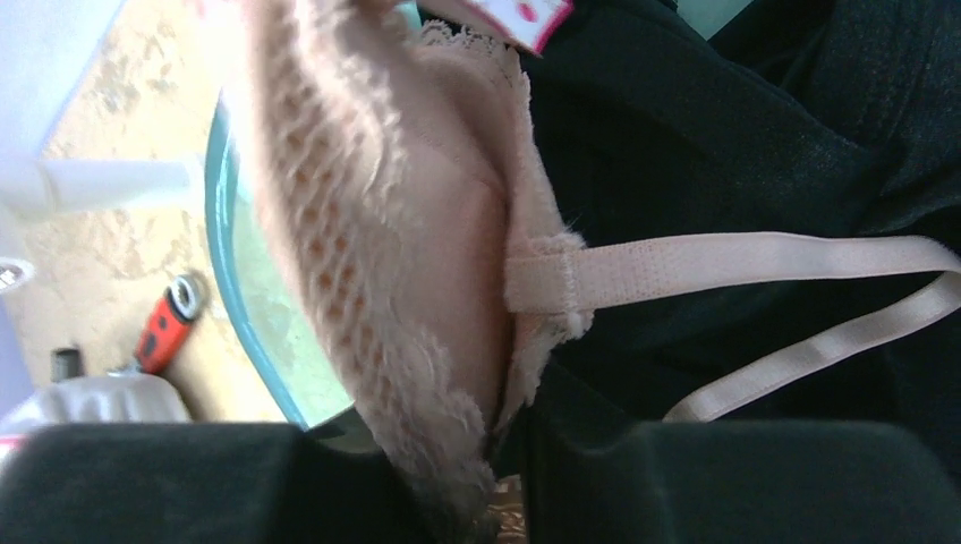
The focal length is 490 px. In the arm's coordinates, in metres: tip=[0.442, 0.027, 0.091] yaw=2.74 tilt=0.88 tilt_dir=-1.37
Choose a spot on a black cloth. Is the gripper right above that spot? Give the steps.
Black cloth: pixel (782, 129)
Going straight down, the gripper lands at: (586, 286)
Offset right in the image: about 0.070 m
Offset up in the image: about 0.058 m
Image right, in the arm's axes = (cos(yaw), sin(yaw)) = (cos(2.74), sin(2.74)) = (-0.920, 0.391)
Image up, in the arm's axes = (-sin(yaw), cos(yaw)) = (-0.391, -0.920)
Move = offset right * image right + offset up * image up = 0.070 * (-0.920, 0.391) + 0.058 * (-0.391, -0.920) = (-0.087, -0.026) m
New position = tip + move = (0.442, 0.027) + (-0.087, -0.026) = (0.355, 0.001) m
Length of the move = sqrt((-0.087)^2 + (-0.026)^2) = 0.091 m
Lined up (within 0.02 m)? 0.091 >= 0.02, so no
